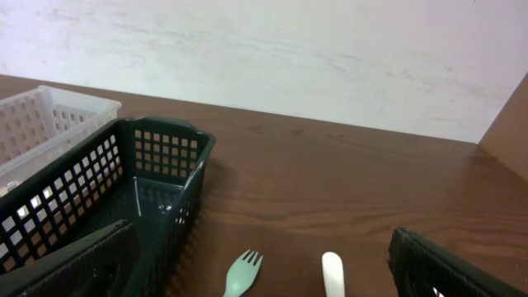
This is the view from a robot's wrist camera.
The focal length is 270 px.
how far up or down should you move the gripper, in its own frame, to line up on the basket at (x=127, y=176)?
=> Down: 4.4 in.
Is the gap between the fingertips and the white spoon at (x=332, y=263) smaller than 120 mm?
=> No.
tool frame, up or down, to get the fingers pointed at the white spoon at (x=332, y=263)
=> Down.
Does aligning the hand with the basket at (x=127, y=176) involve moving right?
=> No.
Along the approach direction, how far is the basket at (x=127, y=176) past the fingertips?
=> Approx. 9.1 in.
